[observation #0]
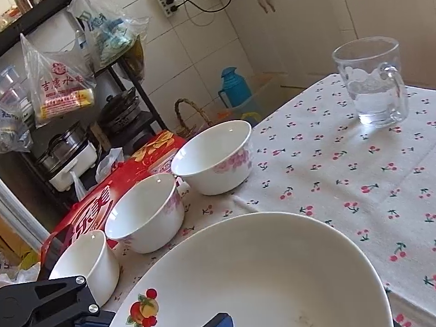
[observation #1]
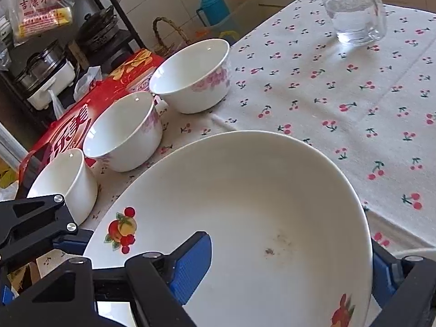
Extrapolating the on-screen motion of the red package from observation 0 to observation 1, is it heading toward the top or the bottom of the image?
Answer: the top
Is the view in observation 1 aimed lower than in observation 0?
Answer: yes
